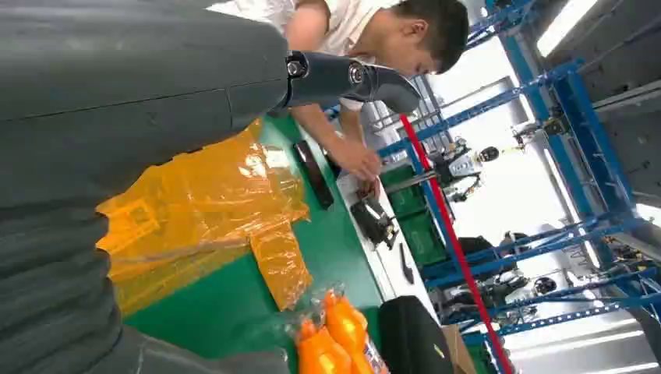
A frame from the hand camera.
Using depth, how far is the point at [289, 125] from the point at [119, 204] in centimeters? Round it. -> 53 cm
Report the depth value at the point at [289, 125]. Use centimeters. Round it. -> 82 cm
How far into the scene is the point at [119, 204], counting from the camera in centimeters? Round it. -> 34 cm
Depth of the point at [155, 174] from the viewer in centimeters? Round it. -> 39 cm
